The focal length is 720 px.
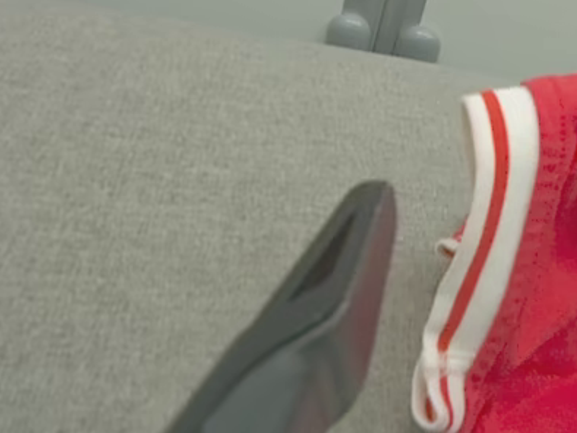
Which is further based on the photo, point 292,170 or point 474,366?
point 292,170

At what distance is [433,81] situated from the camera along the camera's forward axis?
13.84 inches

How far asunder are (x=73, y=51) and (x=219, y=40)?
0.211ft

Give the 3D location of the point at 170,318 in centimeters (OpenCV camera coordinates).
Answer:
(-3.0, 2.7, 21.3)

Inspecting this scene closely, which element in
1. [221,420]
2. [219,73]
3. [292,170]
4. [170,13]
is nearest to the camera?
[221,420]

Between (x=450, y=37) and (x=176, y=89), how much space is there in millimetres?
445

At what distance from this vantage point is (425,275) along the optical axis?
0.23m

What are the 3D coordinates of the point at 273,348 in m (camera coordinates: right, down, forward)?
(-0.001, 0.013, 0.078)

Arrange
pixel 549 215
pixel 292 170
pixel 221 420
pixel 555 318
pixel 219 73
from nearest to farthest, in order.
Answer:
pixel 221 420 → pixel 549 215 → pixel 555 318 → pixel 292 170 → pixel 219 73

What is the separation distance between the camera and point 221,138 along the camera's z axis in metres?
0.28

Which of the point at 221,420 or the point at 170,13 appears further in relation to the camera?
the point at 170,13

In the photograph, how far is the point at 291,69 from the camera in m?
0.34

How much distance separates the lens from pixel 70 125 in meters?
0.27

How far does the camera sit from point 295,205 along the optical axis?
0.25 meters

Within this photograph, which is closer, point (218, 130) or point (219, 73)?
point (218, 130)

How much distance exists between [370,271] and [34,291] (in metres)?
0.15

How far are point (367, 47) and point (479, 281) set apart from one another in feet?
1.82

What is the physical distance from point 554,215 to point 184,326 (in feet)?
0.34

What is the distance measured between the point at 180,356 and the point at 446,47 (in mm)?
554

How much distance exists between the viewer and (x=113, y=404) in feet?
0.63

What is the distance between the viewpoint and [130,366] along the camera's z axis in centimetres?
20.0

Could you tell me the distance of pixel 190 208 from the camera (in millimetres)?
245

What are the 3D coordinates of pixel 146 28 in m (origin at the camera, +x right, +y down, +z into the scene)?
(-0.061, -0.086, 0.352)
